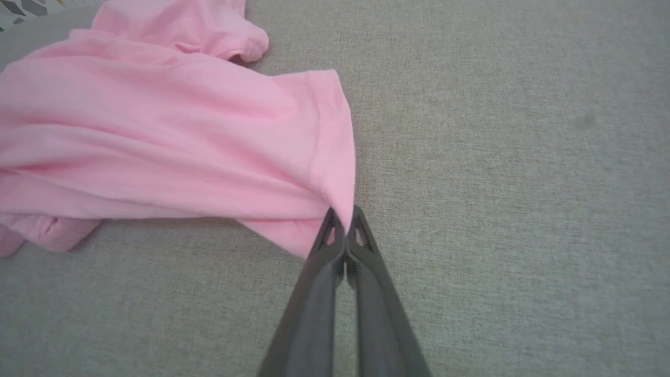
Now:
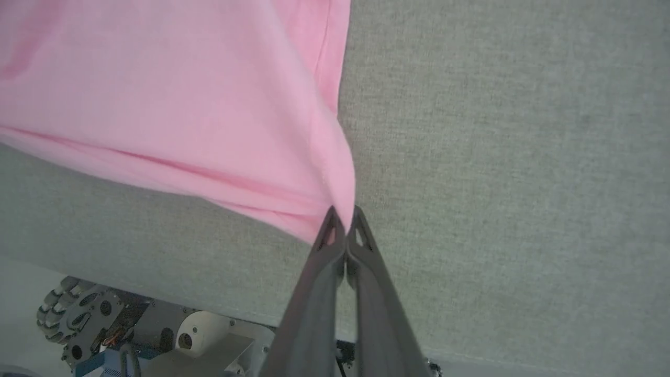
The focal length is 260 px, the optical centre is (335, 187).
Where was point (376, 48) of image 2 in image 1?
[407, 267]
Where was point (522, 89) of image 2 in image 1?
[561, 319]
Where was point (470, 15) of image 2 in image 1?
[496, 240]
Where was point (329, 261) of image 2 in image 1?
on the gripper
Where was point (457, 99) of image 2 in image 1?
[497, 328]
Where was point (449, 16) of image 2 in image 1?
[476, 239]
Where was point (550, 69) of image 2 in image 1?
[585, 297]
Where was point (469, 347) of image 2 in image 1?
out of view
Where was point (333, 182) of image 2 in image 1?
moved
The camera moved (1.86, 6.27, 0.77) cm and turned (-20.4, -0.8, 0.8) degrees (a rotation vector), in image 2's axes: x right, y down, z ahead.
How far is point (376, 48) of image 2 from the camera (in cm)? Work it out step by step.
Same point in image 1: (407, 267)
Lens distortion: small
Without the rotation = (407, 267) rotated by (20.4, 0.8, -0.8) degrees = (408, 171)
Disparity in y = 171 - 48 = 123 px
Pixels from centre = 171 - 187 = -16 px
Depth = (focal length × move down - pixels from centre × move ahead) / disparity = (260 × 6.27 - (-16) × 0.77) / 123 = (1630.2 - (-12.32)) / 123 = 1642.52 / 123 = 13.4 cm
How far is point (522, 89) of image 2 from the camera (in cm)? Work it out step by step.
Same point in image 1: (561, 319)
Lens distortion: too large to triangulate
Estimated depth ≈ 12.2 cm
